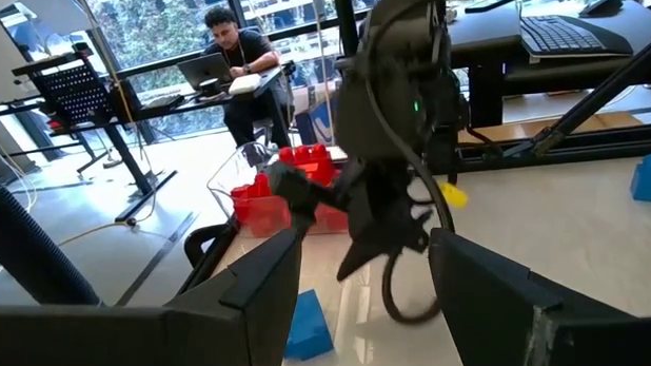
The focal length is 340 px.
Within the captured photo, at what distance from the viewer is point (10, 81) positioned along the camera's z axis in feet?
10.678

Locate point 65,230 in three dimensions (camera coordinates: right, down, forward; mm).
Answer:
(-2107, 385, 2737)

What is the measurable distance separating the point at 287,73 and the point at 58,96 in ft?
4.690

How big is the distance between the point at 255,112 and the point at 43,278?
1.697 meters

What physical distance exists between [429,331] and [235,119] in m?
2.450

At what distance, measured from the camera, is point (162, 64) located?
3.417m

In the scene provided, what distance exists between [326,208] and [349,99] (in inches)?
11.59

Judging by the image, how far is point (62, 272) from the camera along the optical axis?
115.1cm

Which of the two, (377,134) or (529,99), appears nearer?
(377,134)

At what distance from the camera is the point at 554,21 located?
92.6cm

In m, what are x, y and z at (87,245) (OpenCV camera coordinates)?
(-1.730, 0.453, 2.457)

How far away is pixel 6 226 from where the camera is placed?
1023 millimetres

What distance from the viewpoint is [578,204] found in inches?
18.45

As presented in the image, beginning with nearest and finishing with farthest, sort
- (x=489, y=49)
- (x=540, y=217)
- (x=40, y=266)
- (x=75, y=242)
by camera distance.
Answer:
(x=540, y=217), (x=489, y=49), (x=40, y=266), (x=75, y=242)

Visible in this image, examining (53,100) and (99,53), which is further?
(99,53)

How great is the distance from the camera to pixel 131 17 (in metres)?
3.255

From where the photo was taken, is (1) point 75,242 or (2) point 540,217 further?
(1) point 75,242

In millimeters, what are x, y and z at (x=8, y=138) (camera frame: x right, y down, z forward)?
(-3570, -499, 3813)

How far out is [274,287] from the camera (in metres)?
0.076

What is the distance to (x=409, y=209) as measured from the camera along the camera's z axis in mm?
294

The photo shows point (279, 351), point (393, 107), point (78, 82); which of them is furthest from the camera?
point (78, 82)

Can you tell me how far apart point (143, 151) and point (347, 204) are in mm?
3568

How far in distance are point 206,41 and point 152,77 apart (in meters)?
0.740
